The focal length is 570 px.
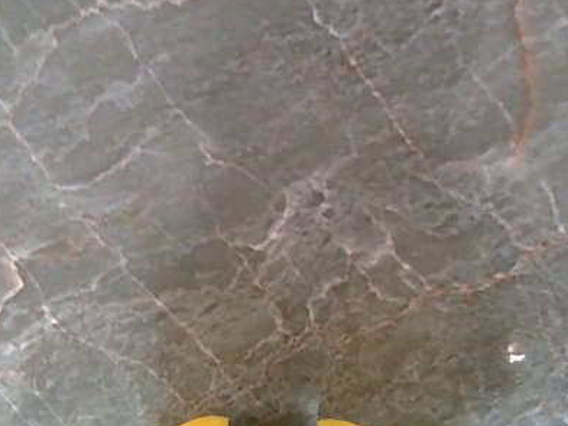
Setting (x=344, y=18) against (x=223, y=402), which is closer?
(x=344, y=18)

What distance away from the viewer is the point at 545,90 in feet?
0.23

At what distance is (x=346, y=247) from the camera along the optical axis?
81 millimetres

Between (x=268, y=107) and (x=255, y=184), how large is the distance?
0.43 inches

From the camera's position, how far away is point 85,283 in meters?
0.09

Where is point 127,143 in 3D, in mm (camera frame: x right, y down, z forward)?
(-22, -10, 80)

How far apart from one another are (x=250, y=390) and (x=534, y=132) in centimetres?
5.7

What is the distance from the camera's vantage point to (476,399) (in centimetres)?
8.6

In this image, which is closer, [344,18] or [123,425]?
[344,18]

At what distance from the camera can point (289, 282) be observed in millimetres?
84

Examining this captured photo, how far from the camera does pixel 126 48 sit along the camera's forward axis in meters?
0.08

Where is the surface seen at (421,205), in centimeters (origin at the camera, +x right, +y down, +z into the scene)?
(1.9, -0.1, 7.8)

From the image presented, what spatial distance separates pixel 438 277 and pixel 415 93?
0.087 ft

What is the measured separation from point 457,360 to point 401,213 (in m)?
0.03

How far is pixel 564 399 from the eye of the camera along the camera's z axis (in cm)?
8.5

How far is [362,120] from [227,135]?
1.8 cm

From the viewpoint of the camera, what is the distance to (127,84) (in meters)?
0.08

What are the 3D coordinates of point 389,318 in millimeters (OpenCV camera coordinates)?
(16, 16, 84)

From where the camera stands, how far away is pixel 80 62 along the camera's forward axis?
7.7cm
